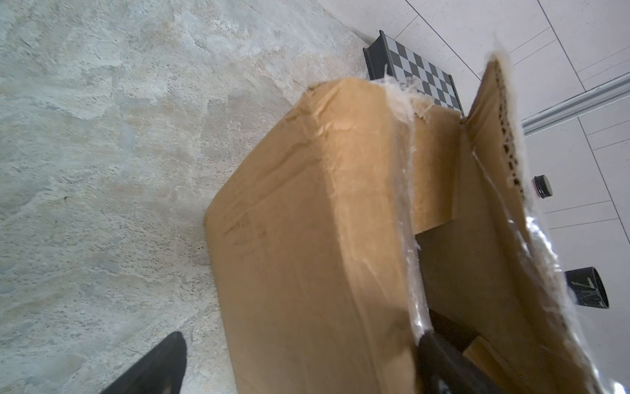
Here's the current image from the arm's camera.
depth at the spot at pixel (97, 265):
0.148 metres
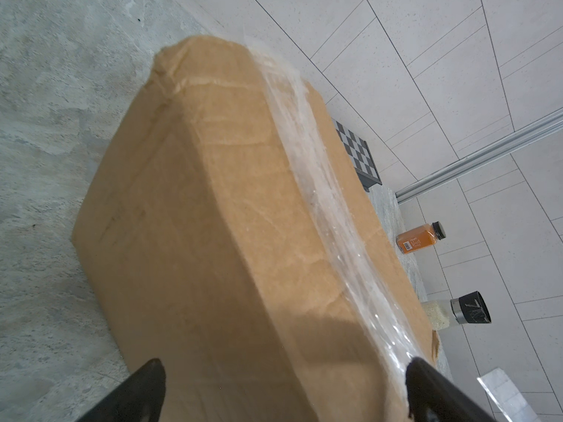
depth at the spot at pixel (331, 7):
0.436 metres
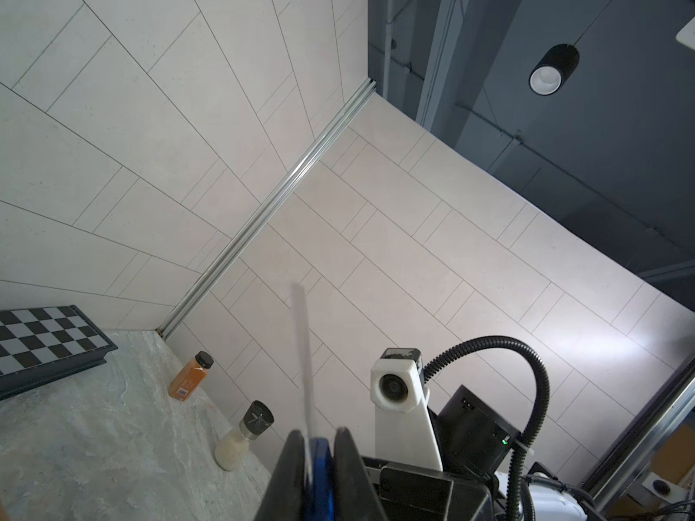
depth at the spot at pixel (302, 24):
0.593 metres
